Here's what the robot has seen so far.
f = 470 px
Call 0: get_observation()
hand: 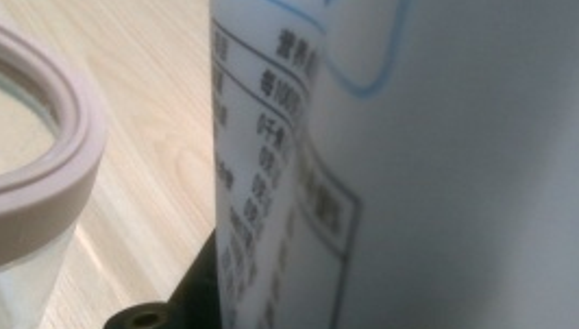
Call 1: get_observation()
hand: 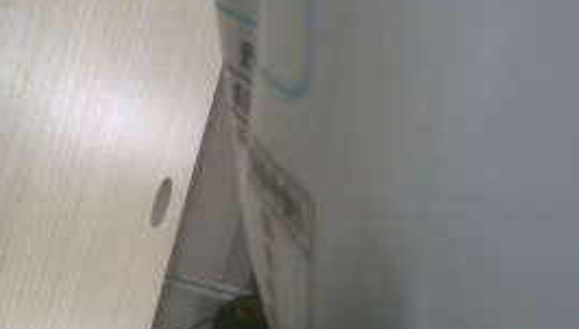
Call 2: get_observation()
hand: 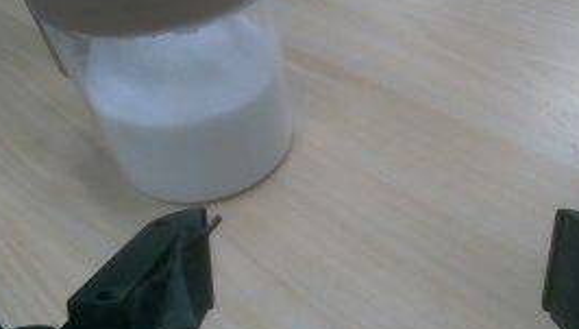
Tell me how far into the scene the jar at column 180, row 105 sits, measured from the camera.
0.166 metres.
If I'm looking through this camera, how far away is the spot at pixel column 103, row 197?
0.214 metres.
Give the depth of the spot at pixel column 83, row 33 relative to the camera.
0.145 metres.
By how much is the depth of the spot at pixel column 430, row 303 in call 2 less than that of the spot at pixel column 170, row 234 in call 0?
0.075 metres.
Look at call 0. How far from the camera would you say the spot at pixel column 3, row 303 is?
0.170 metres.
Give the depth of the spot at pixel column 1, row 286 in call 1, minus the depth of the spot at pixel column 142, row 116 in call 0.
-0.059 metres.
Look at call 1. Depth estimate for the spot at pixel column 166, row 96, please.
0.395 metres.
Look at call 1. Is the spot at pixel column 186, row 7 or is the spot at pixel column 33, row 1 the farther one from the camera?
The spot at pixel column 186, row 7.
